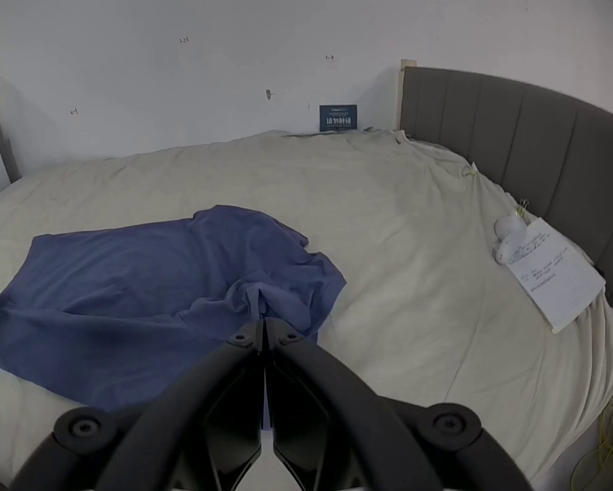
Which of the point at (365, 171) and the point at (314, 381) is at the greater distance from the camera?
The point at (365, 171)

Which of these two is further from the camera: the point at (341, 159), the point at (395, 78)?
The point at (395, 78)

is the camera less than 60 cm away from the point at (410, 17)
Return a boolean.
False

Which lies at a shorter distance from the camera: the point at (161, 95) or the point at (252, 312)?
The point at (252, 312)

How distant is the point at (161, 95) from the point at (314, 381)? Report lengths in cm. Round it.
121 cm

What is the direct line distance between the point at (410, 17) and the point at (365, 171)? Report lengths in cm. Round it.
91 cm

